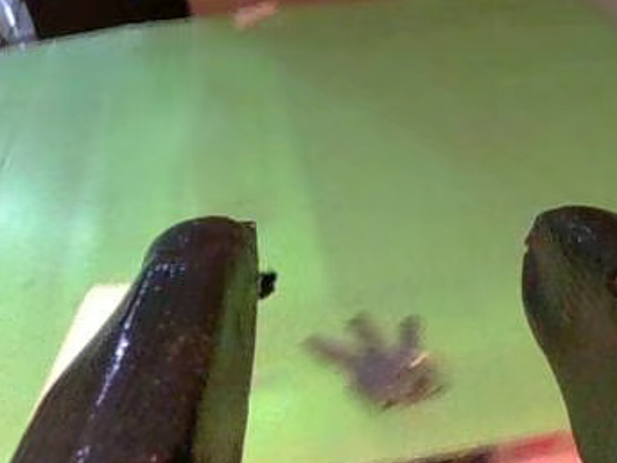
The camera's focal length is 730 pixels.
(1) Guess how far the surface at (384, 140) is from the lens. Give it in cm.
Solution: 44.5 cm.
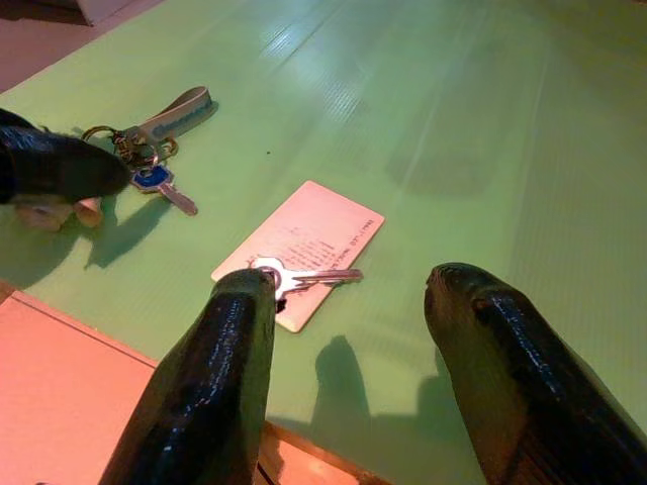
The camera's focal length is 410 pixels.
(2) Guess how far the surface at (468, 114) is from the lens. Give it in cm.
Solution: 26.0 cm.
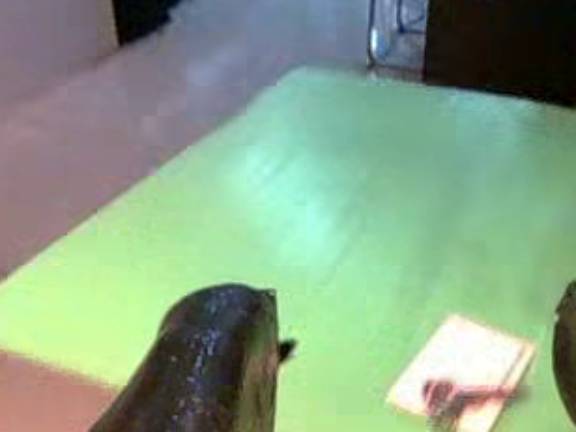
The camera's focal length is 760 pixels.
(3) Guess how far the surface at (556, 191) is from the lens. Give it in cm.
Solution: 54.0 cm.
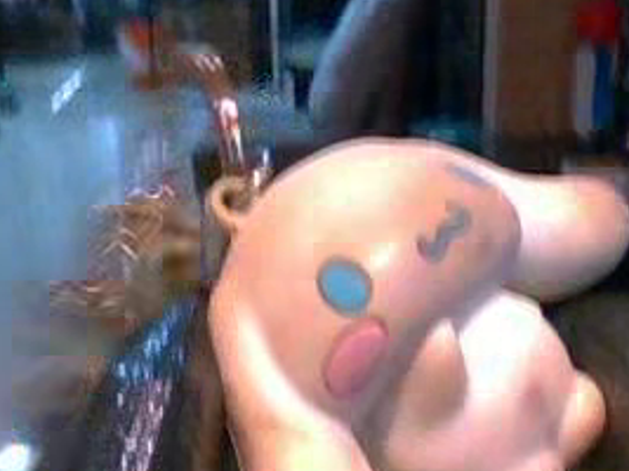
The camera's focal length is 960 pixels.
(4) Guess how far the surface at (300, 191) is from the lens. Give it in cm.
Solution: 8.6 cm.
